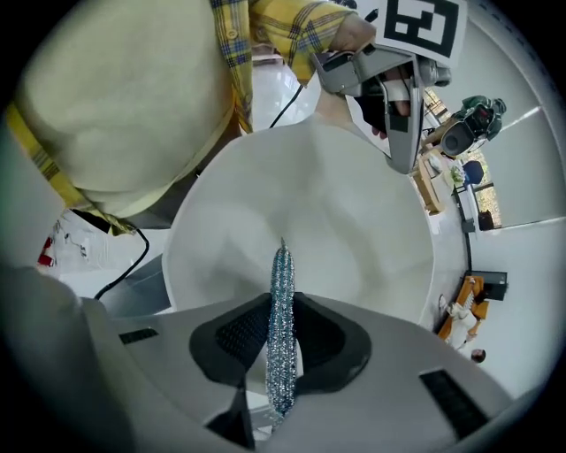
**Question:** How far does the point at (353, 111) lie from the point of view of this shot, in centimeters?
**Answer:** 130.9 cm

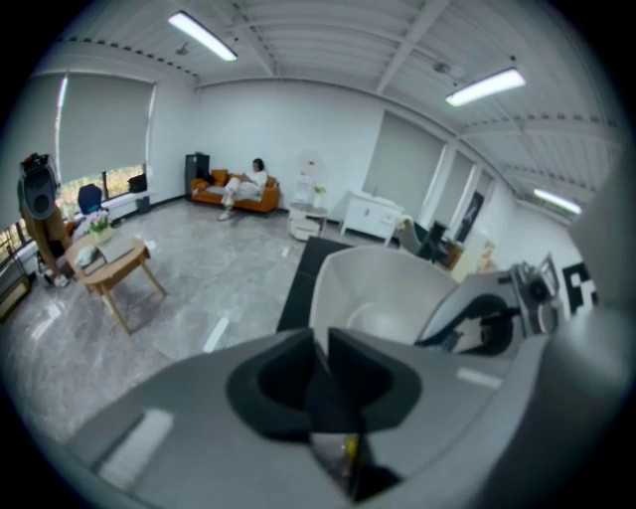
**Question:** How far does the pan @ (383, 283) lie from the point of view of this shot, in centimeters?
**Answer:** 22.2 cm

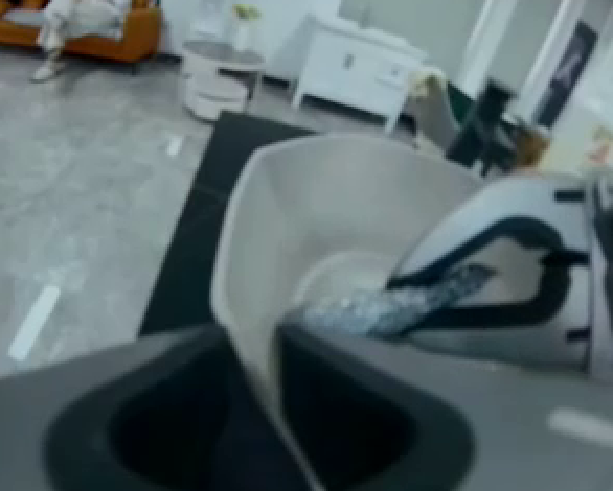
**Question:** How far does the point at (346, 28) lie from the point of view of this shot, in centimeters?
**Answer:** 216.5 cm

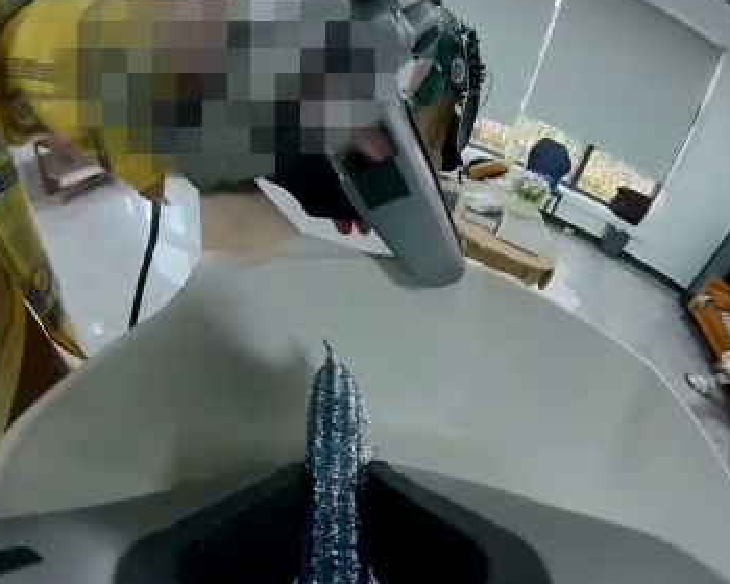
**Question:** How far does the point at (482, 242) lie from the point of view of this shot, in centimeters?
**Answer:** 123.6 cm

